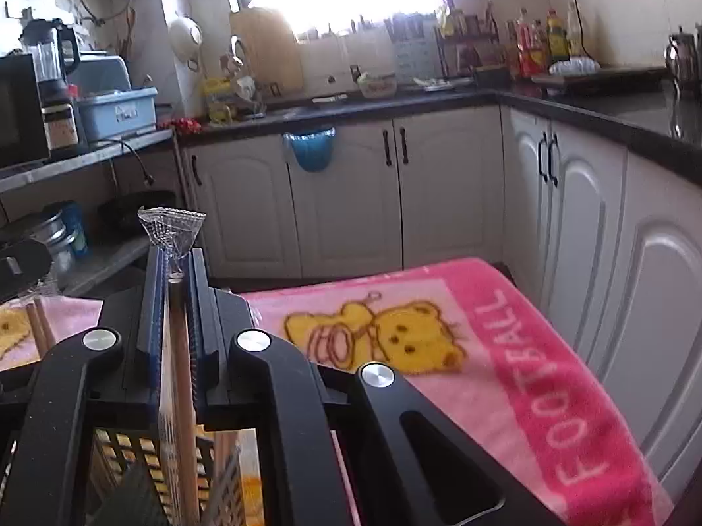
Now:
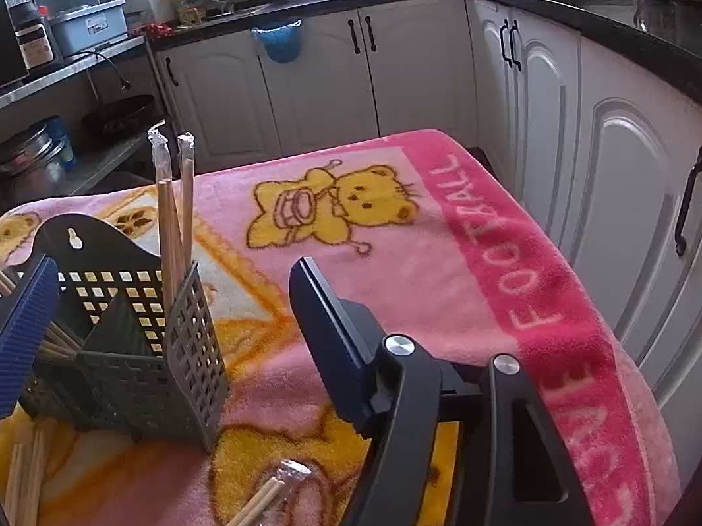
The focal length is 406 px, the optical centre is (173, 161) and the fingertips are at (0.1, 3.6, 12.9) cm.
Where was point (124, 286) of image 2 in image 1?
[143, 453]
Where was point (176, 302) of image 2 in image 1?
[208, 504]
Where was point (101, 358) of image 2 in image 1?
out of view
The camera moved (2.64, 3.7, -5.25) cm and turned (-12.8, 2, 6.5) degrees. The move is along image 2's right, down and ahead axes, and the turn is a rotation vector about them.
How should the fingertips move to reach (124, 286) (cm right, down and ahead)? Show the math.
In image 1: (143, 453)
Lens distortion: too large to triangulate
Estimated depth ≈ 27.8 cm
Right of the camera ≈ -3.5 cm
Down from the camera ≈ 8.9 cm
Offset = (right, down, depth) − fingertips = (-3.5, 8.9, 27.8) − (0.1, 3.6, 12.9) = (-3.6, 5.3, 14.9) cm
Between the fingers? no
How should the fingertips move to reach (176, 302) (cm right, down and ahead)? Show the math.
In image 1: (208, 504)
Lens distortion: too large to triangulate
Estimated depth ≈ 21.6 cm
Right of the camera ≈ 0.2 cm
Down from the camera ≈ 7.8 cm
Offset = (right, down, depth) − fingertips = (0.2, 7.8, 21.6) − (0.1, 3.6, 12.9) = (0.1, 4.2, 8.7) cm
Between the fingers? no
